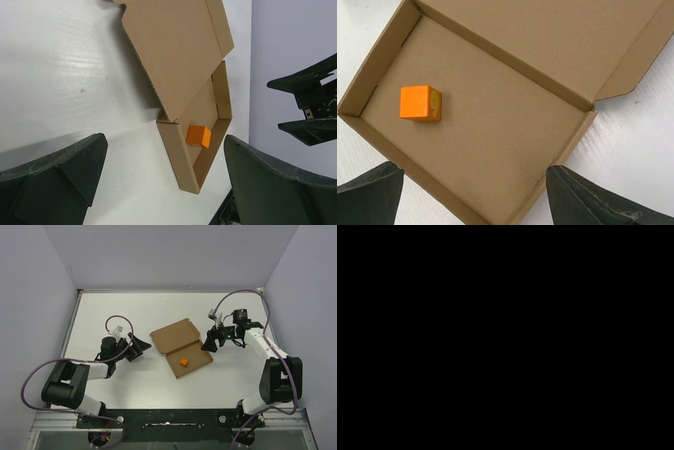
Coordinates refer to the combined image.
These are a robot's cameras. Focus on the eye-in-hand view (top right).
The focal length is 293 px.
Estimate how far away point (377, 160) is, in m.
0.303
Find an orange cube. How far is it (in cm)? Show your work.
Position in the image: (420, 102)
Edges: (399, 103), (441, 103)
Size in pixels = 441 − 399 = 42 px
Physical size ≈ 3.8 cm
Distance = focal length × physical size / size in pixels = 293 × 3.8 / 42 = 26.5 cm
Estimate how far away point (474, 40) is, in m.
0.270
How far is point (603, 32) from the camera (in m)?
0.224
